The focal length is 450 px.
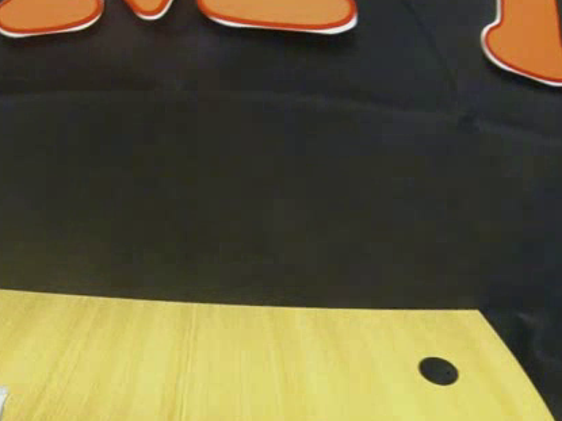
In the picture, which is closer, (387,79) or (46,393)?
(46,393)

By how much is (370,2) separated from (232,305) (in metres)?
0.448

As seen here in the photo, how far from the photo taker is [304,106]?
0.444 metres

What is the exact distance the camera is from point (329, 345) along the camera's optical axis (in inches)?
19.73

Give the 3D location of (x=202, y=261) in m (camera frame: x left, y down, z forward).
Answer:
(0.097, 0.072, 0.526)

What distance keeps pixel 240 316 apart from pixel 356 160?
26.1 cm

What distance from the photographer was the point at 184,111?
43.8cm

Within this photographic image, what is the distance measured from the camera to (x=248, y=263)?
531mm

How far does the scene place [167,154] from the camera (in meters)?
0.458

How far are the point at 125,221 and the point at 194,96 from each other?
190 mm

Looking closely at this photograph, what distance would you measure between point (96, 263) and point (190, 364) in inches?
7.83

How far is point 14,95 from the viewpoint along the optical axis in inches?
15.95

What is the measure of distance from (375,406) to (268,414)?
0.390ft

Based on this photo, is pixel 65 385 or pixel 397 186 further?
pixel 397 186

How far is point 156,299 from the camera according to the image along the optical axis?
548 millimetres

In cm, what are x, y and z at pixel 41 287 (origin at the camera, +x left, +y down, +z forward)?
(33.1, 12.2, 52.6)

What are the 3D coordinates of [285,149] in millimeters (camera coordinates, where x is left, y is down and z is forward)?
(-7, -73, 464)

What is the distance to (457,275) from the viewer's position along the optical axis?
1.828 feet

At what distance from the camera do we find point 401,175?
486mm

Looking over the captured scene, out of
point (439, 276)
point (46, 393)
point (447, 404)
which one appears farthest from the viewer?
point (439, 276)

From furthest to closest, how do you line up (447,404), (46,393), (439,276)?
(439,276) → (447,404) → (46,393)

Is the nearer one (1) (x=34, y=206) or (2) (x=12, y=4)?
(2) (x=12, y=4)

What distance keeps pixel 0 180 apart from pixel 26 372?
27.4 centimetres
